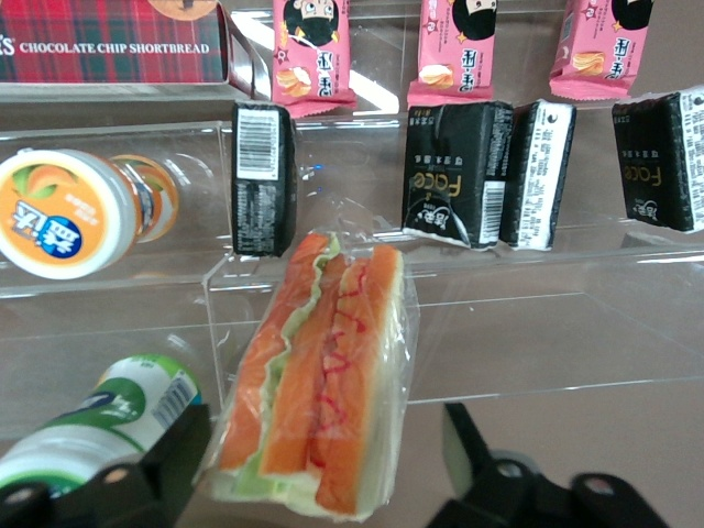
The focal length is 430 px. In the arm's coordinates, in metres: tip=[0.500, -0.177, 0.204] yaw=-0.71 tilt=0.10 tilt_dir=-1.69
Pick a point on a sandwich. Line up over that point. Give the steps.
Sandwich: pixel (319, 373)
Going straight down, the gripper lands at: (330, 410)
Offset right in the image ≈ -0.003 m
Offset up in the image ≈ 0.021 m
Image right, in the arm's axes = (cos(yaw), sin(yaw)) = (cos(-0.71), sin(-0.71)) = (0.758, -0.652)
Image up, in the arm's axes = (-sin(yaw), cos(yaw)) = (0.652, 0.758)
Move = offset right × image right + offset up × image up = -0.003 × (0.758, -0.652) + 0.021 × (0.652, 0.758) = (0.011, 0.018) m
New position = tip + move = (0.500, -0.177) + (0.011, 0.018) = (0.511, -0.159) m
Length of the move = √(0.011² + 0.018²) = 0.021 m
Lined up before moving (within 0.02 m)? 0.021 ≥ 0.02, so no
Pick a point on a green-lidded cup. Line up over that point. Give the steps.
Green-lidded cup: pixel (110, 424)
Going straight down, the gripper lands at: (330, 410)
Offset right in the image ≈ -0.081 m
Offset up in the image ≈ -0.004 m
Image right, in the arm's axes = (cos(yaw), sin(yaw)) = (cos(-0.71), sin(-0.71)) = (0.758, -0.652)
Image up, in the arm's axes = (-sin(yaw), cos(yaw)) = (0.652, 0.758)
Move = offset right × image right + offset up × image up = -0.081 × (0.758, -0.652) + (-0.004) × (0.652, 0.758) = (-0.064, 0.050) m
New position = tip + move = (0.500, -0.177) + (-0.064, 0.050) = (0.436, -0.127) m
Length of the move = √((-0.064)² + 0.050²) = 0.081 m
Lined up before moving (within 0.02 m)? 0.081 ≥ 0.02, so no
